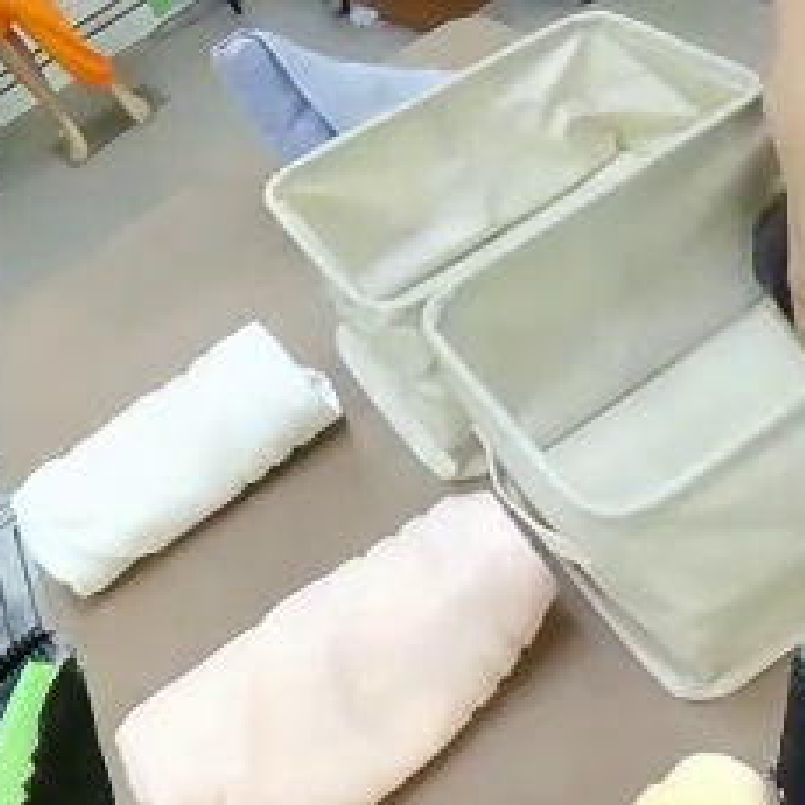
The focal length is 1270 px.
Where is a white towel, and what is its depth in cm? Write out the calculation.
Pixel: (208, 435)
Edges: (36, 554), (299, 368)
Apparent size = √((299 - 36)² + (554 - 368)²) = 322 px
Real size ≈ 20.9 cm
Distance from the camera = focal length × real size / apparent size = 1270 × 20.9 / 322 = 82.4 cm
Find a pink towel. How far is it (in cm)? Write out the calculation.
Pixel: (306, 719)
Edges: (284, 604), (410, 776)
Apparent size = √((410 - 284)² + (776 - 604)²) = 213 px
Real size ≈ 10.6 cm
Distance from the camera = focal length × real size / apparent size = 1270 × 10.6 / 213 = 63.2 cm
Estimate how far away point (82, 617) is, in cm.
79.9
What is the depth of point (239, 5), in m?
4.455
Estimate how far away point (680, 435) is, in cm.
70.7
